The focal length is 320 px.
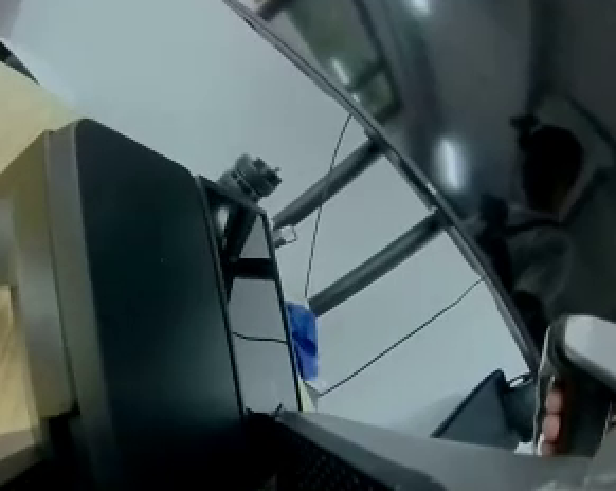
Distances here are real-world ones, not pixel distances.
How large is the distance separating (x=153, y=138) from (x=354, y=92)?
0.554m

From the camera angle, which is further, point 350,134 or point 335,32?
point 350,134

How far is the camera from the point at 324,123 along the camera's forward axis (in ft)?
2.820

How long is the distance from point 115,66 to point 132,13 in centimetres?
15.6

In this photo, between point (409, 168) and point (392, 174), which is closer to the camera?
point (409, 168)

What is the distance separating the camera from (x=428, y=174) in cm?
57.6

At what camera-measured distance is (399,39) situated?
555 millimetres

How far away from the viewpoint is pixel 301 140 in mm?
863

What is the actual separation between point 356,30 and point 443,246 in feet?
1.594

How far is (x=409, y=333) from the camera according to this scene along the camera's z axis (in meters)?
0.835

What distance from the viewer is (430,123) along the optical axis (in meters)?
0.569

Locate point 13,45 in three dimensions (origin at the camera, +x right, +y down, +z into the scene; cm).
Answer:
(-73.4, -58.5, 52.8)

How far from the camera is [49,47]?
2.028 feet

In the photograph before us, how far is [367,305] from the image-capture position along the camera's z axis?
819mm

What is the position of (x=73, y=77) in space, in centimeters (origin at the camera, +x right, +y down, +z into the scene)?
(-62.0, -50.6, 67.2)

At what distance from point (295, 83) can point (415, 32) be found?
35.0 centimetres

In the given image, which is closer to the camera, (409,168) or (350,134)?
(409,168)

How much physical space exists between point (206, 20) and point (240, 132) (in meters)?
0.315

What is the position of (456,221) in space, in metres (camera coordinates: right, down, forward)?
(0.252, -0.040, 0.572)

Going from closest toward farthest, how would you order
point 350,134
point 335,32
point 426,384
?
point 335,32
point 350,134
point 426,384

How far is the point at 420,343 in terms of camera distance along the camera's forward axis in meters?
0.844

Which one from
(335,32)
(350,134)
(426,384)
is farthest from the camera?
(426,384)

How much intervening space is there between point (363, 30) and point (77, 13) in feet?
2.476
